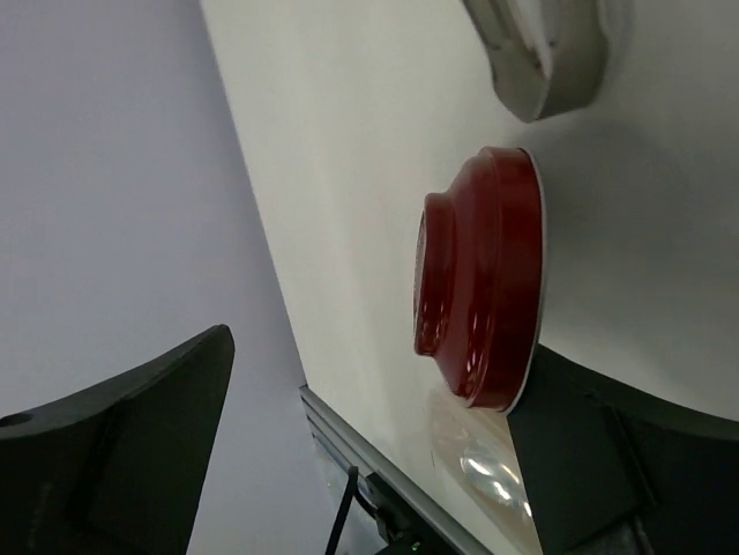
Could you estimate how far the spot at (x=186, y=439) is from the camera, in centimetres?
11.2 centimetres
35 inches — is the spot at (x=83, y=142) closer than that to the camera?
yes
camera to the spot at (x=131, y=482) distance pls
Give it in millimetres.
86 millimetres
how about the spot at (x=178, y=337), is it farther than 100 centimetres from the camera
no
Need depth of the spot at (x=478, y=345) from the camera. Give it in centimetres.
10.1 centimetres
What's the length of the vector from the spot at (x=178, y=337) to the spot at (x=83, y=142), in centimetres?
23.0 centimetres
